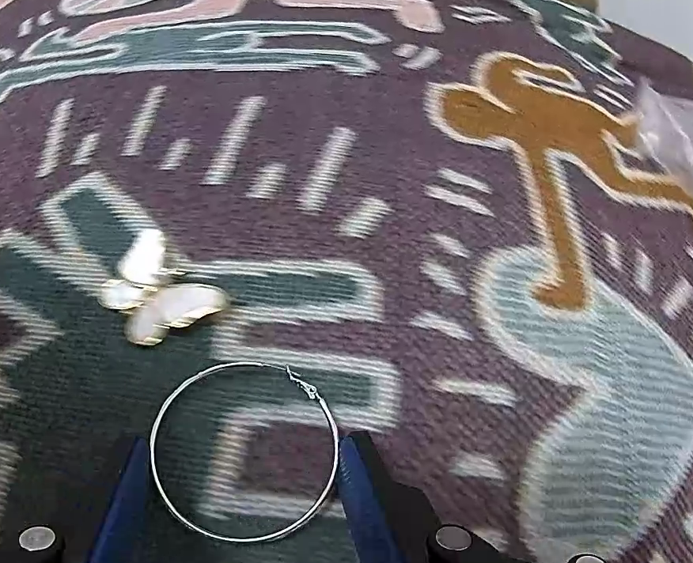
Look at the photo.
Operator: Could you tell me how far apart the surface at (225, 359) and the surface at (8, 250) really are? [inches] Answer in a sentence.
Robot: It's about 3.8 inches.
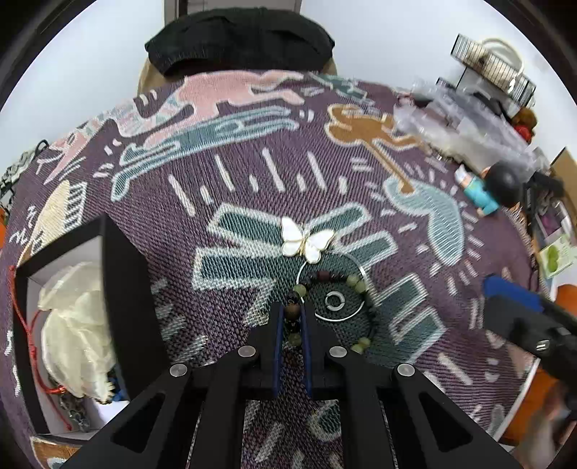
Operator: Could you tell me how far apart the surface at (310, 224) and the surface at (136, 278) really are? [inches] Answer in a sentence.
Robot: It's about 5.1 inches.
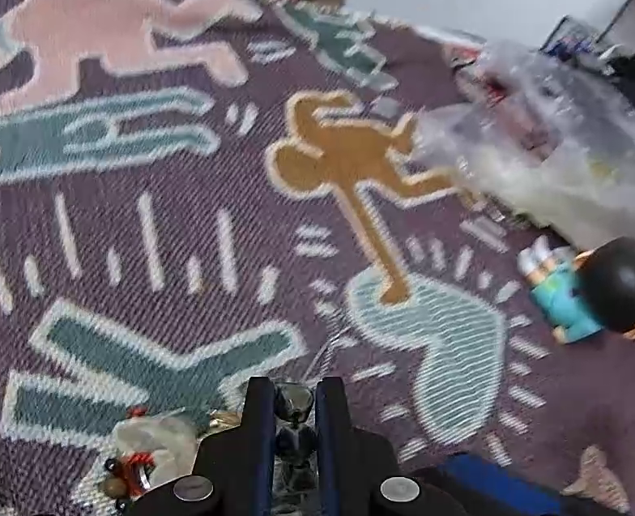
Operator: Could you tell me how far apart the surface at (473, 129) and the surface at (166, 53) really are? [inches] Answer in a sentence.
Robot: It's about 9.8 inches.
